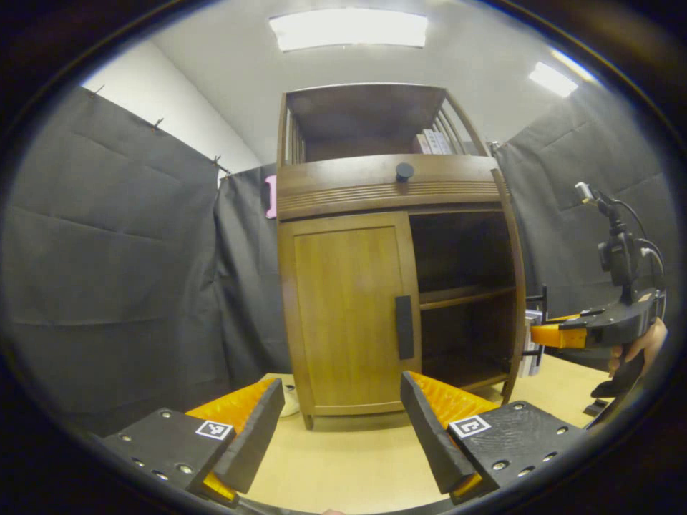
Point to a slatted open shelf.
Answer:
(370, 121)

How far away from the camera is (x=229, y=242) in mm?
753

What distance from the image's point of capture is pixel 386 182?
0.617 ft

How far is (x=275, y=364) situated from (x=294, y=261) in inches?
27.95

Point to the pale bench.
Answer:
(348,458)

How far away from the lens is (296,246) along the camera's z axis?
190 millimetres

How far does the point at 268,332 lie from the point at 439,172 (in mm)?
748

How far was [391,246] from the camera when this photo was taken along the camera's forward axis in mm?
186

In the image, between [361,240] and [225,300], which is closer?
[361,240]

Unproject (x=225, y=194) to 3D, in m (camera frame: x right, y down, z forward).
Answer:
(-0.455, -0.277, 0.773)

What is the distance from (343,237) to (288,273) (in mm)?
57

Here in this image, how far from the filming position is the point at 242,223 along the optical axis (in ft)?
2.514

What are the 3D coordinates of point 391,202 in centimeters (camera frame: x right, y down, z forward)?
(4.1, -5.3, 18.6)

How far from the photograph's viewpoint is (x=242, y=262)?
74.9 centimetres

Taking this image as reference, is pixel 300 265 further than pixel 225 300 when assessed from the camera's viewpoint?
No

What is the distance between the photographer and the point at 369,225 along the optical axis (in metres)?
0.188

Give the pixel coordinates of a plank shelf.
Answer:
(466, 295)

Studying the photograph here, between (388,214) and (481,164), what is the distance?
12.4 cm

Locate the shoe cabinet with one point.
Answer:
[395, 285]

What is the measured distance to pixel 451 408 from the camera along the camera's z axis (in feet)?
0.249
